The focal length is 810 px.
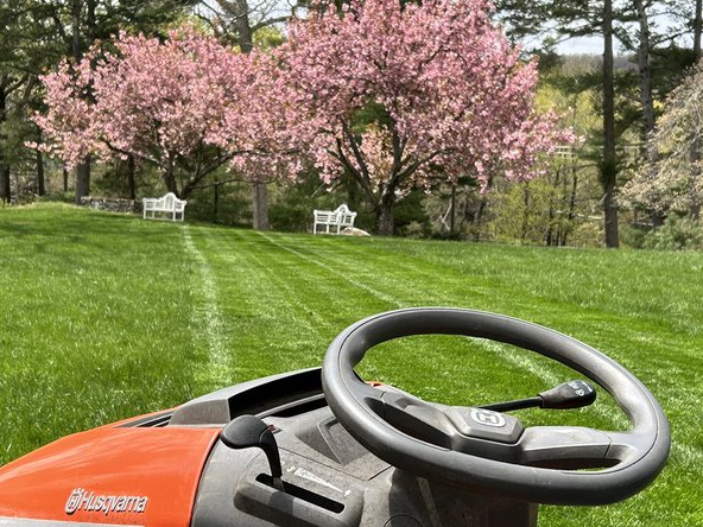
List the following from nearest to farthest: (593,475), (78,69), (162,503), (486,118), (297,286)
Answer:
(593,475)
(162,503)
(297,286)
(486,118)
(78,69)

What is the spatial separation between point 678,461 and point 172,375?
116 inches

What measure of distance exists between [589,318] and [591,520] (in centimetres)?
467

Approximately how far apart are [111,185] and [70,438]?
34830 millimetres

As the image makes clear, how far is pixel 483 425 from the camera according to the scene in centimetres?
106

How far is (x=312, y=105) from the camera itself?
2057cm

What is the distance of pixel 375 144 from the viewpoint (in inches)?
963

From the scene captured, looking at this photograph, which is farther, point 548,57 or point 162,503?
point 548,57

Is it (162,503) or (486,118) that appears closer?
(162,503)

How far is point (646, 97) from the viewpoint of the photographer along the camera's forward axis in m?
29.3

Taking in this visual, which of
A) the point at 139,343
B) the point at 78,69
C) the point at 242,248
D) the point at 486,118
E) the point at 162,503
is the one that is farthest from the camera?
the point at 78,69

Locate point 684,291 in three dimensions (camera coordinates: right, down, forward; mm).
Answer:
(3644, 306, 8904)

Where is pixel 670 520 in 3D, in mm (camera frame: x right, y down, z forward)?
(1304, 1052, 3315)

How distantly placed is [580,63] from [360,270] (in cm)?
2276

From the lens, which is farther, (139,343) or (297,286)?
(297,286)

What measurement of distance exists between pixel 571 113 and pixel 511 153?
17.2 metres

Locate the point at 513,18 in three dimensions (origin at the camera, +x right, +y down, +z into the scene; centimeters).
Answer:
(587, -888, 2960)

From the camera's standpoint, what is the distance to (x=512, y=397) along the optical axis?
491 centimetres

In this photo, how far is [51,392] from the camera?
4486mm

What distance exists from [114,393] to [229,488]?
11.6 ft

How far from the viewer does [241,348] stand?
6.06m

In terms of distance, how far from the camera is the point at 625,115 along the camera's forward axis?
3129cm

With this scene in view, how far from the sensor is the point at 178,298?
8308 mm
